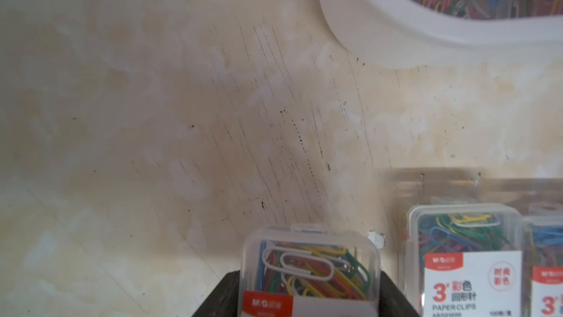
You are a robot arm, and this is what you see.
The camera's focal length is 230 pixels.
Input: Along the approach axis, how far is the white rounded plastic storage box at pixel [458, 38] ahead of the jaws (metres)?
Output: 0.006 metres
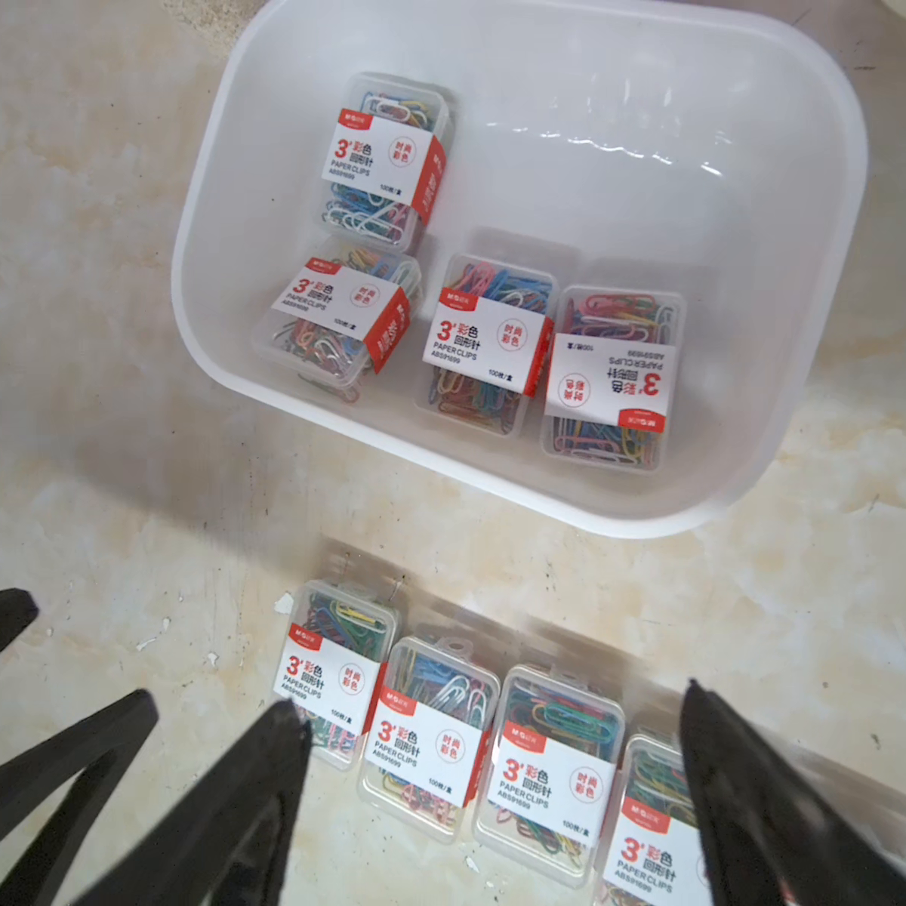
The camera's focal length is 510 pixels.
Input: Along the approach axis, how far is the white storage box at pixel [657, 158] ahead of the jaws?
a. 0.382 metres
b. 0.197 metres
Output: b. 0.197 metres
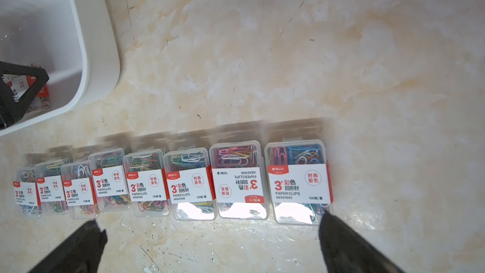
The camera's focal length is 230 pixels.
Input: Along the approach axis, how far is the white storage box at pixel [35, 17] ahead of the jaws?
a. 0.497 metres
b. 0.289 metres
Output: b. 0.289 metres
